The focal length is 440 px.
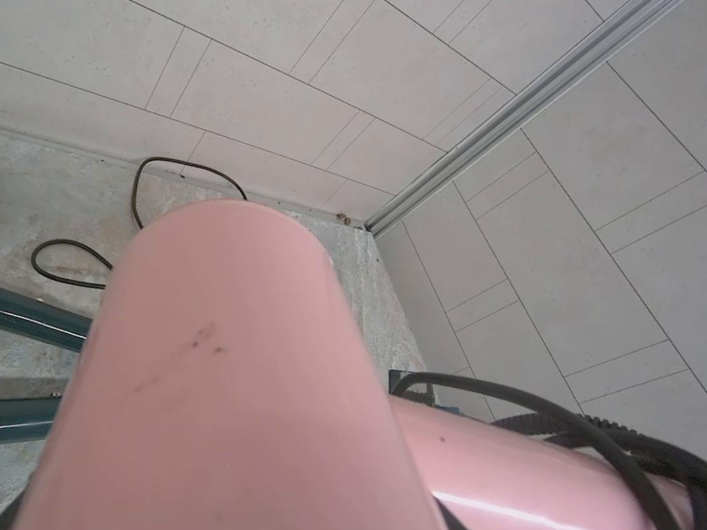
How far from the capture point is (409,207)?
0.962m

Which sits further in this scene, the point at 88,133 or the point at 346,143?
the point at 346,143

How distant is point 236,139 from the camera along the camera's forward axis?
2.094ft

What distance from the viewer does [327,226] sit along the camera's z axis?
0.824m

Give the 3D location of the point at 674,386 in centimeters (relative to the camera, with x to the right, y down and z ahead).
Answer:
(40.0, 14.8, 71.1)

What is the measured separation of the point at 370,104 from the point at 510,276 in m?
0.371

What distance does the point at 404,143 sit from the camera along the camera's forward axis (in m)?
0.813

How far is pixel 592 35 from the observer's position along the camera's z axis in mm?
771

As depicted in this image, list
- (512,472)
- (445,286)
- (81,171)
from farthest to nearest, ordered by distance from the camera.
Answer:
(445,286) → (81,171) → (512,472)

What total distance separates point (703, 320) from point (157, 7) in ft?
2.523

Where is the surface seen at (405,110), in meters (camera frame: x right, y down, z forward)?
(0.074, -0.232, 0.744)

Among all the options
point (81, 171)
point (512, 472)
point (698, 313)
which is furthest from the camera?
point (698, 313)

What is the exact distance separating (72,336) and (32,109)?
288 mm

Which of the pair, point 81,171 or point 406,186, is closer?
point 81,171

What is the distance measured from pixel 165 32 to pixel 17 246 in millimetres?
280

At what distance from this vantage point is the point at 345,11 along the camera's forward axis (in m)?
0.546

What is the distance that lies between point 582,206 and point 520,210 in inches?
3.36

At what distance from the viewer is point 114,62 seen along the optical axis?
45.7cm

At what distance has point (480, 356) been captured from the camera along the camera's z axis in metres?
0.862

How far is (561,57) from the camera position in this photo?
2.588 ft

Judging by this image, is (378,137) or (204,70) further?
(378,137)

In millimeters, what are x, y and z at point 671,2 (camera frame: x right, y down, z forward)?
(426, -348, 748)
